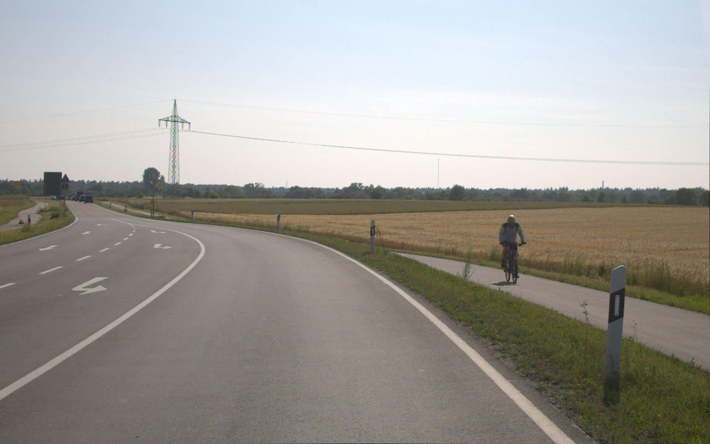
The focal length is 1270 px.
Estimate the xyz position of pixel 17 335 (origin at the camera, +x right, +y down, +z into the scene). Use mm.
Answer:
(-3909, 1364, 14779)

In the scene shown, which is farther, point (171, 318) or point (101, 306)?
point (101, 306)

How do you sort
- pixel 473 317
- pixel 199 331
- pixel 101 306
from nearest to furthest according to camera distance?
pixel 199 331 < pixel 473 317 < pixel 101 306

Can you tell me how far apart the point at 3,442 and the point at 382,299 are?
1222cm

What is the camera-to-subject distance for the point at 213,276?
25.4 metres

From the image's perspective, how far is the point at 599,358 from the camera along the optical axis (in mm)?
12204

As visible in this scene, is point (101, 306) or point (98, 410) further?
point (101, 306)

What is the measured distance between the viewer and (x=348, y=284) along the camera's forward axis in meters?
23.1

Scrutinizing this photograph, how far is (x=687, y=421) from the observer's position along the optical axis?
9031 millimetres

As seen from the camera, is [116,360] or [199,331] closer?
[116,360]

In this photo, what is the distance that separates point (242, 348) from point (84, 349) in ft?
5.44

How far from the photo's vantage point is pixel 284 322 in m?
16.3

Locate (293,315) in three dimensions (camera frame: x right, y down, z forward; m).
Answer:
(-0.82, 1.32, 17.34)

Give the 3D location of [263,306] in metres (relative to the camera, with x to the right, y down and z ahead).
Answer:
(-1.33, 1.31, 18.76)

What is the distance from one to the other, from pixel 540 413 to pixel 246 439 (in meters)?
2.32

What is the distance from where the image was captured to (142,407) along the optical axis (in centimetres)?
962

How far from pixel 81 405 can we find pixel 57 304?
9.93 m

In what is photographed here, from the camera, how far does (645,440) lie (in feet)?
27.1

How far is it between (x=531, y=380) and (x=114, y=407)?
12.1 ft

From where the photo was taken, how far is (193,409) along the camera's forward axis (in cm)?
949

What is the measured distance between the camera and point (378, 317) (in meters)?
16.8

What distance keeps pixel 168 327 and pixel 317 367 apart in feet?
13.5

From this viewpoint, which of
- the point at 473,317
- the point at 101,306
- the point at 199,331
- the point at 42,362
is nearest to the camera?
the point at 42,362
